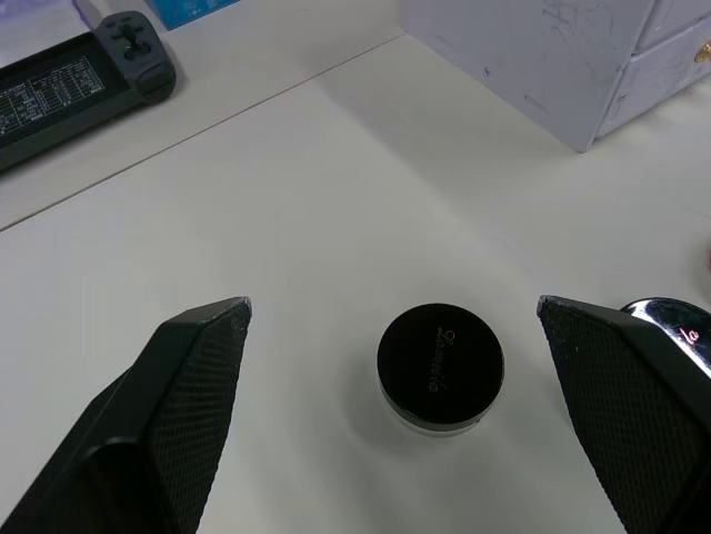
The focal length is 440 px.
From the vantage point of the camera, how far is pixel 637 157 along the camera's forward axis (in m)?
0.25

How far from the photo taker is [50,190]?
308 millimetres

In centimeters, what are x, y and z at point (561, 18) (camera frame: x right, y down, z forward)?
(10.9, -12.9, 22.5)

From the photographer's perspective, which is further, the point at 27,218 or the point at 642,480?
the point at 27,218

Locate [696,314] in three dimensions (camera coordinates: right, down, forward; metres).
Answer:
(0.136, 0.019, 0.169)

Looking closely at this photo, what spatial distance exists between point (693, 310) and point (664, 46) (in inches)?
5.57

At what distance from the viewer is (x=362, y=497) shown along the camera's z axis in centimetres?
16.2

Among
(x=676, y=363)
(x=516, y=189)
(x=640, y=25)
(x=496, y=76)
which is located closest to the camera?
(x=676, y=363)

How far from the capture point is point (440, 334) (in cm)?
16.4

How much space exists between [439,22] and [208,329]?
1.016 feet

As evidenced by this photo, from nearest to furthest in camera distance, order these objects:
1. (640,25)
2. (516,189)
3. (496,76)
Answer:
(640,25) → (516,189) → (496,76)

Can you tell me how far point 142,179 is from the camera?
11.79 inches

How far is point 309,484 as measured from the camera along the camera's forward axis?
169 mm

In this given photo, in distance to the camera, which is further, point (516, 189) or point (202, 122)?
point (202, 122)

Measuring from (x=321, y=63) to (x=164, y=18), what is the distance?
15.9 centimetres

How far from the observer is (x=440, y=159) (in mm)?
269

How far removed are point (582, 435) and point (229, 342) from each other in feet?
0.23

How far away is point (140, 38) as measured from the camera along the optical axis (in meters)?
0.33

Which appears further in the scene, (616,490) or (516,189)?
(516,189)

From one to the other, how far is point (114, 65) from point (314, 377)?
0.29 metres

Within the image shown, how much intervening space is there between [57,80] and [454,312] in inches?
13.56

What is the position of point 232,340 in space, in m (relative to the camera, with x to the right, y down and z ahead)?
(-0.025, 0.016, 0.090)

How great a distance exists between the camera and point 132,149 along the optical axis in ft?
1.05
